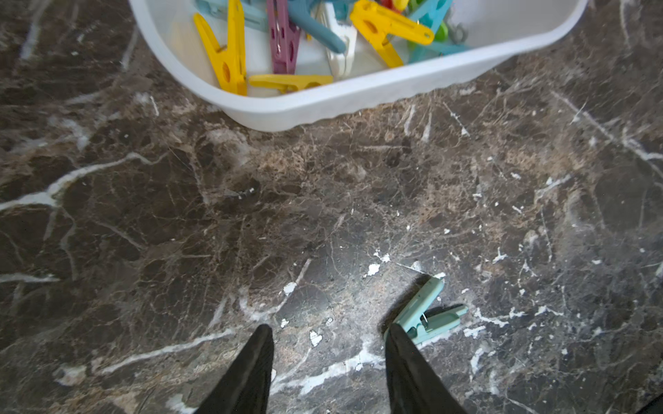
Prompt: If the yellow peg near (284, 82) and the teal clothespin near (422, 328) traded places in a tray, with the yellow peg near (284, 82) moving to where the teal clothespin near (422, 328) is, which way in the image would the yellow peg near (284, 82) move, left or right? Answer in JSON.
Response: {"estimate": "right"}

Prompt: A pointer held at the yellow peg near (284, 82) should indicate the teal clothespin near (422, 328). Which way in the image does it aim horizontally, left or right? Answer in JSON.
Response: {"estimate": "right"}

